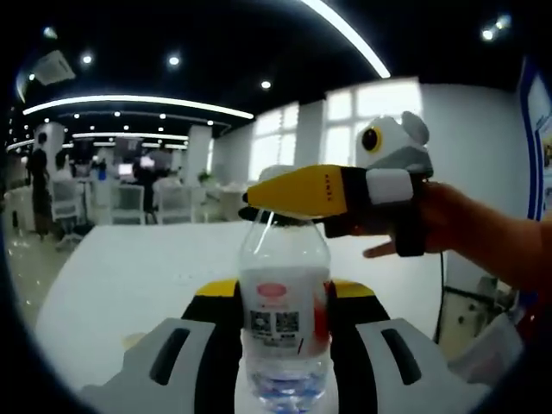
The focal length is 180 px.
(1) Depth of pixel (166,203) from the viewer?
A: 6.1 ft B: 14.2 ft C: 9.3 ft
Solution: A
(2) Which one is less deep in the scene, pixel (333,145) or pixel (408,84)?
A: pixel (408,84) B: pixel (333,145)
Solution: A
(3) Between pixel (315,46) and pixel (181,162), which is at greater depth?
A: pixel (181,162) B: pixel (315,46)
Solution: A
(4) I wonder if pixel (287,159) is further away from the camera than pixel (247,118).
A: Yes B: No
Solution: B
